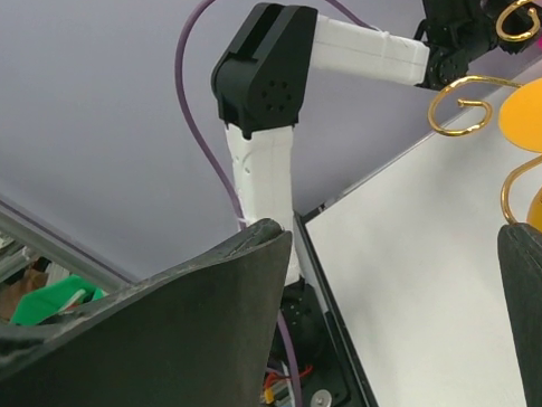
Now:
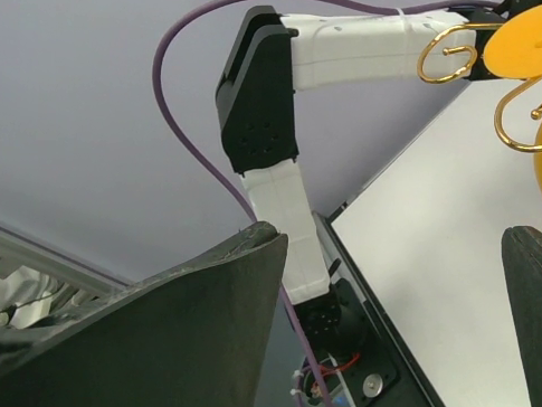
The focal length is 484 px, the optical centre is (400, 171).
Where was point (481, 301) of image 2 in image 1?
[443, 335]
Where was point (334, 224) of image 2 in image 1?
[308, 225]
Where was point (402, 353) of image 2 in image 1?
[355, 374]
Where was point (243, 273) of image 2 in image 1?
on the gripper
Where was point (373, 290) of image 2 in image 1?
[337, 301]
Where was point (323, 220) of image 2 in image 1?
[298, 218]
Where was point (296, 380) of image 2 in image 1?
hidden
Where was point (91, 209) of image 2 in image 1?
[57, 171]
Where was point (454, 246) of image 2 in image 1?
[425, 273]
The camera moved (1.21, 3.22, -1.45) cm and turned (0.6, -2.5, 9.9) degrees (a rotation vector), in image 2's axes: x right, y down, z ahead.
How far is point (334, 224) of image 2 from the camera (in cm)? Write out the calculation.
Match in image 1: (308, 225)
Lens distortion: small
Without the rotation = (308, 225) rotated by (-0.6, 2.5, -9.9) degrees = (340, 243)
Disparity in y = 243 − 224 = 19 px
Pixels from centre = 243 − 171 = 72 px
Depth = (focal length × move down − pixels from centre × move ahead) ÷ disparity = (484 × 3.22 − 72 × (-1.45)) ÷ 19 = (1558.48 − (-104.4)) ÷ 19 = 1662.88 ÷ 19 = 87.5 cm
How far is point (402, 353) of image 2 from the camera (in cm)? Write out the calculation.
Match in image 1: (355, 374)
Lens distortion: small
Without the rotation = (355, 374) rotated by (-0.6, 2.5, -9.9) degrees = (412, 383)
Disparity in y = 383 − 353 = 30 px
Pixels from centre = 383 − 171 = 212 px
Depth = (focal length × move down − pixels from centre × move ahead) ÷ disparity = (484 × 3.22 − 212 × (-1.45)) ÷ 30 = (1558.48 − (-307.4)) ÷ 30 = 1865.88 ÷ 30 = 62.2 cm
